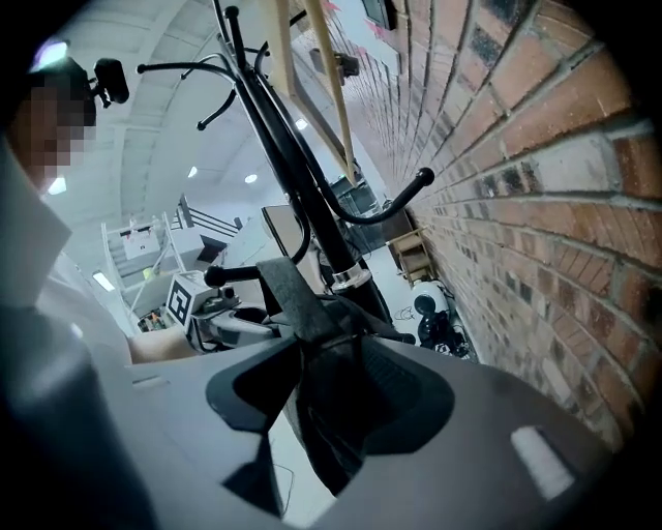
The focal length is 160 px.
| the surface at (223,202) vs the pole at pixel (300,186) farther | surface at (223,202) |
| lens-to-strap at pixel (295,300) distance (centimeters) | 10.6 |
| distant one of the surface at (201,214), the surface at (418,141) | surface at (201,214) |
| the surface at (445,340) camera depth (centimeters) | 83.9 |
